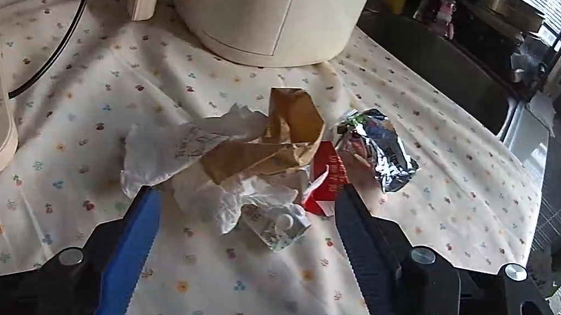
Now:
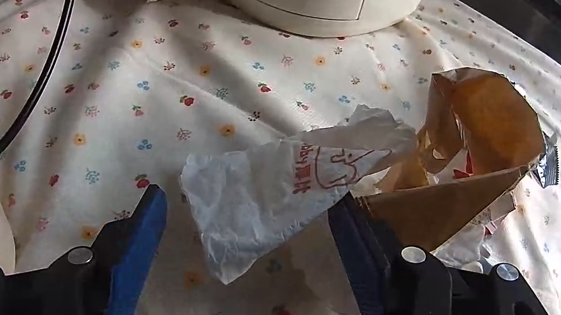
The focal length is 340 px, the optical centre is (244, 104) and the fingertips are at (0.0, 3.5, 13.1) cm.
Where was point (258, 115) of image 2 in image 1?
[180, 104]
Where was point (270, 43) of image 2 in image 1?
[205, 62]
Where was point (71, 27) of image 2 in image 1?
[78, 27]
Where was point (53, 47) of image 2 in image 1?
[65, 38]
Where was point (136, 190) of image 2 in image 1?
[95, 130]
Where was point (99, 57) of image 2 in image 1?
[91, 50]
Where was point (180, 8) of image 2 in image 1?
[153, 28]
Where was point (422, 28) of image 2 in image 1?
[335, 71]
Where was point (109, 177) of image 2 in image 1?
[81, 120]
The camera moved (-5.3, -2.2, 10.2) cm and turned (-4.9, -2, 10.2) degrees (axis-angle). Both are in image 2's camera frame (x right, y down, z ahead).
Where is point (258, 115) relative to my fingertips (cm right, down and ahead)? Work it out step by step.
Same point in image 1: (180, 104)
Lens distortion: small
With the camera's turn undone = (180, 104) rotated by (4.9, 2, -10.2) degrees = (190, 85)
Shift in x = 190 - 258 = -68 px
Pixels from centre = 190 - 244 = -54 px
Depth = (focal length * move right - pixels from centre * move ahead) / shift = (340 * (-5.3) - (-54) * 10.2) / (-68) = (-1802 - (-550.8)) / (-68) = -1251.2 / (-68) = 18.4 cm
Right of the camera = (x - centre x) * depth / focal length = (258 - 244) * 18.4 / 340 = 0.8 cm
Down from the camera = (y - centre y) * depth / focal length = (115 - 104) * 18.4 / 340 = 0.6 cm
From the fingertips = (right, down, depth) - fingertips = (0.8, 0.6, 18.4) - (0.0, 3.5, 13.1) = (0.8, -2.9, 5.3) cm
Would closing now pinch that exact spot? no
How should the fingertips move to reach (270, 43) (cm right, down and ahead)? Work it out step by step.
Same point in image 1: (205, 62)
Lens distortion: small
With the camera's turn undone = (205, 62) rotated by (4.9, 2, -10.2) degrees = (207, 39)
Shift in x = 207 - 270 = -63 px
Pixels from centre = 207 - 244 = -37 px
Depth = (focal length * move right - pixels from centre * move ahead) / shift = (340 * (-5.3) - (-37) * 10.2) / (-63) = (-1802 - (-377.4)) / (-63) = -1424.6 / (-63) = 22.6 cm
Right of the camera = (x - centre x) * depth / focal length = (270 - 244) * 22.6 / 340 = 1.7 cm
Down from the camera = (y - centre y) * depth / focal length = (43 - 104) * 22.6 / 340 = -4.1 cm
From the fingertips = (right, down, depth) - fingertips = (1.7, -4.1, 22.6) - (0.0, 3.5, 13.1) = (1.7, -7.6, 9.5) cm
Would closing now pinch that exact spot? no
